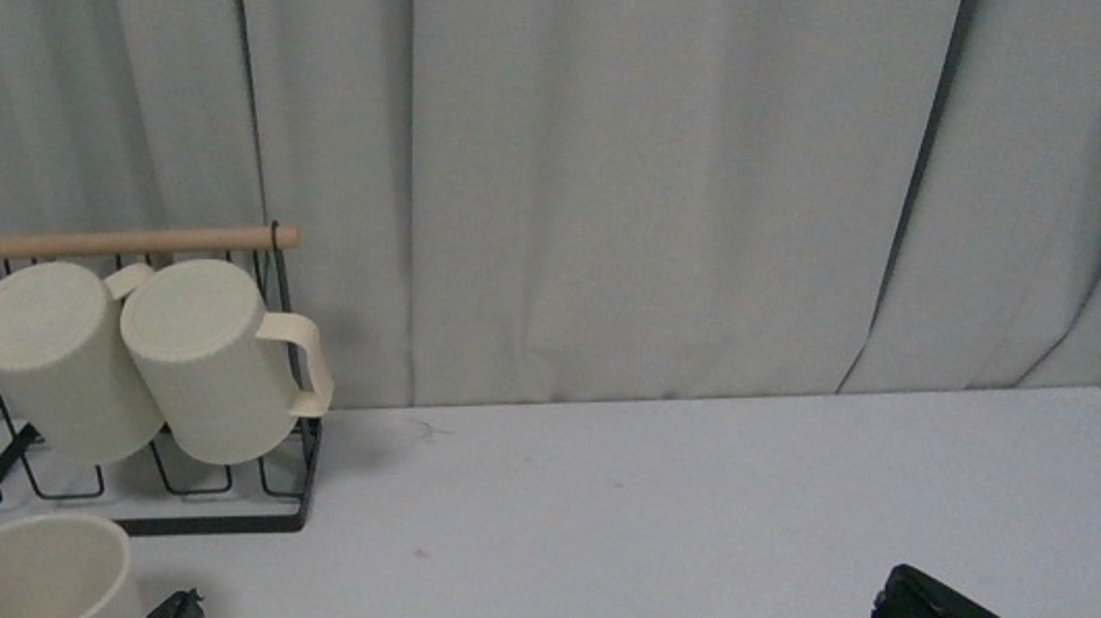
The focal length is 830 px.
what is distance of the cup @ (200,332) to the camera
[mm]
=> 430
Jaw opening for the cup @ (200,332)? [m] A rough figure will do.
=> 0.09
